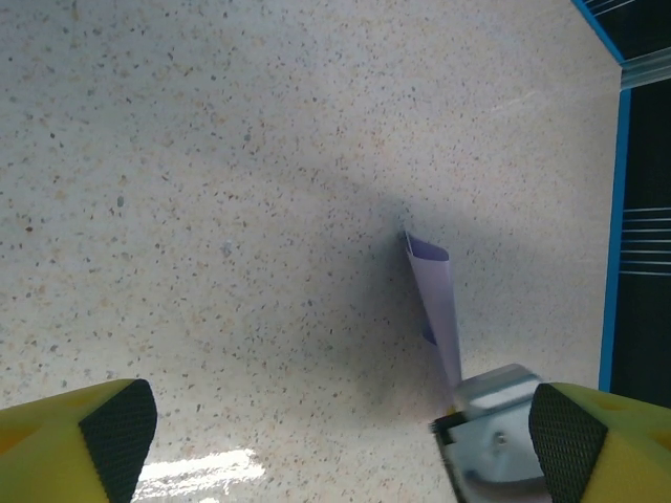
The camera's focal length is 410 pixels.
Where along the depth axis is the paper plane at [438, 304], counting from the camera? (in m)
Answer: About 0.317 m from the camera.
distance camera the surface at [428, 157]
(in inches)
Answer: The surface at [428, 157] sits about 14.5 in away.
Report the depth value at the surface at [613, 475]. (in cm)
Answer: I'd estimate 6.6 cm.
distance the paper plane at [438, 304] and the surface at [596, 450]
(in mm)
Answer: Straight line: 249 mm.
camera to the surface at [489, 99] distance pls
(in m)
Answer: Estimated at 0.429 m.
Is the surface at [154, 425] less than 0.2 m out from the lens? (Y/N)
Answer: Y
